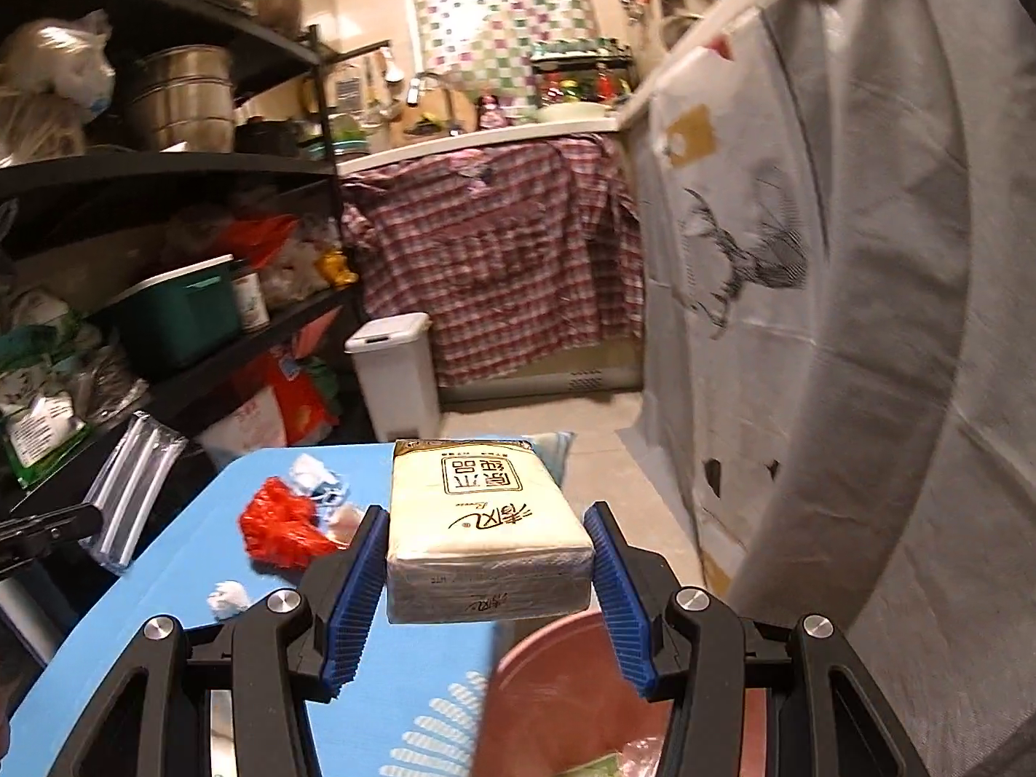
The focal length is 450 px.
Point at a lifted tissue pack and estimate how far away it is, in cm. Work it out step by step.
Location: (488, 527)
Opposite edges: (389, 531), (585, 531)
Size in pixels = 585 - 389 = 196 px
Actual size ≈ 5.0 cm
Distance = focal length × actual size / size in pixels = 450 × 5.0 / 196 = 11.5 cm
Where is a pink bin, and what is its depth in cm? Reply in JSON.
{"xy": [539, 746], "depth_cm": 35.6}
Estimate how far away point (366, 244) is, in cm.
117.7
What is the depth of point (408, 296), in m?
1.263
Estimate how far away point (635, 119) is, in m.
0.836
